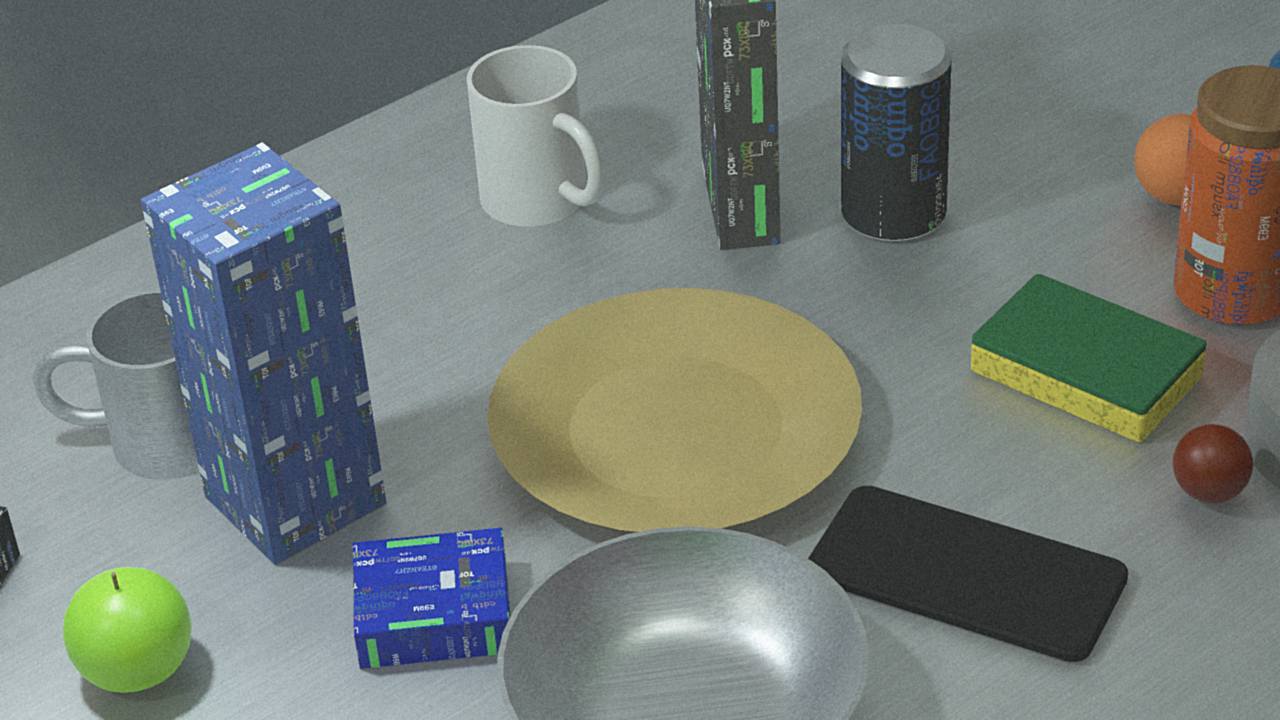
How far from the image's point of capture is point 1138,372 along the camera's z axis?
1.451 m

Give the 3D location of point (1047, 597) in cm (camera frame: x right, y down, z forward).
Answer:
(21.2, 12.4, 134.5)

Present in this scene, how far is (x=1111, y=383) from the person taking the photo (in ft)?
4.740

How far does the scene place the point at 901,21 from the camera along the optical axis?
1791mm

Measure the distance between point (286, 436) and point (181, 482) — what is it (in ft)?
0.416

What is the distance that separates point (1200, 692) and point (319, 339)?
48.5 centimetres

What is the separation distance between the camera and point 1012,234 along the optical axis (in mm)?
1598

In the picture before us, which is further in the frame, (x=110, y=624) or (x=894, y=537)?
(x=894, y=537)

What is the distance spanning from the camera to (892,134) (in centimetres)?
154.2

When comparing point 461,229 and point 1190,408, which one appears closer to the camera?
point 1190,408

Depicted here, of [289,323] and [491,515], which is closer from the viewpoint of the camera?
[289,323]

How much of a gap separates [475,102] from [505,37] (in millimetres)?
1733

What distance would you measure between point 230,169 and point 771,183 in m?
0.377

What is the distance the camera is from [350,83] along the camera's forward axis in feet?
10.621

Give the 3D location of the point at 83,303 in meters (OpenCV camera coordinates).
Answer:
(-0.343, -0.035, 1.593)

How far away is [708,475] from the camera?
1437 mm

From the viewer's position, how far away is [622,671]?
52.19 inches
